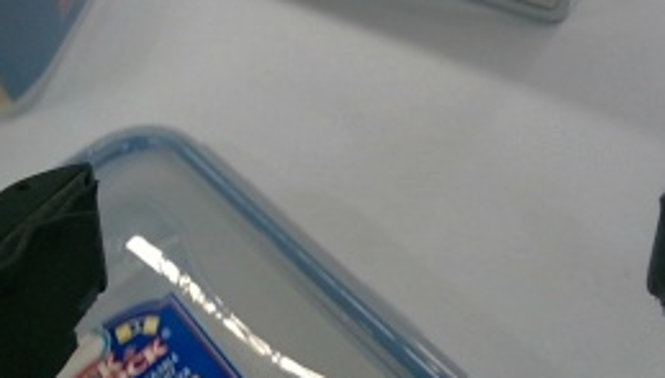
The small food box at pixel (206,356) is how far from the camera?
Around 16.2 centimeters
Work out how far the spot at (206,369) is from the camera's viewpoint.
Around 16.0 centimeters
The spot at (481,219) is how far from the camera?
Around 18.4 centimeters
